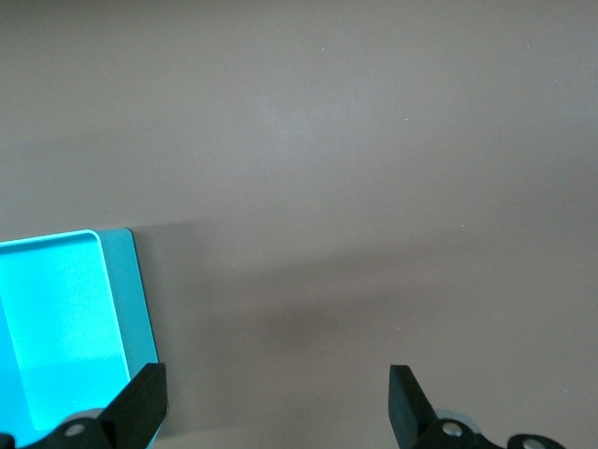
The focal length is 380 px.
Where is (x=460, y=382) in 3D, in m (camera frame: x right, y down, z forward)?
(0.253, 0.247, 0.581)

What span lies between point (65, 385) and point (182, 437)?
0.673 ft

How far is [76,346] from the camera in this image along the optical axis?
59.2 centimetres

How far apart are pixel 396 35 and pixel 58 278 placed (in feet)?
2.01

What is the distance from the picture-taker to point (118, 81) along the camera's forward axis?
1.776 feet

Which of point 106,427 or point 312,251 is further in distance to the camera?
point 312,251

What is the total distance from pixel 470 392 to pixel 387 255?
0.851 ft

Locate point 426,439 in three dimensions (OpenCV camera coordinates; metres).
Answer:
(0.034, 0.058, 0.100)

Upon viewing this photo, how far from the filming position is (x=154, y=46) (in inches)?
21.00

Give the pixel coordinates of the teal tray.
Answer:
(124, 283)

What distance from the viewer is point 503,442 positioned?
591mm

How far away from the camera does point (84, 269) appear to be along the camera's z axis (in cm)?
57.6

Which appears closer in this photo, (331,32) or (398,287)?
(331,32)

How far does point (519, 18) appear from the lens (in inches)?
20.21

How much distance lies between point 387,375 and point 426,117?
39.2 centimetres

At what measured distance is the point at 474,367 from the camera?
1.895ft

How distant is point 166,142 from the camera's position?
550 millimetres

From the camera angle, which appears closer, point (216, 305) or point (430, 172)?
point (430, 172)
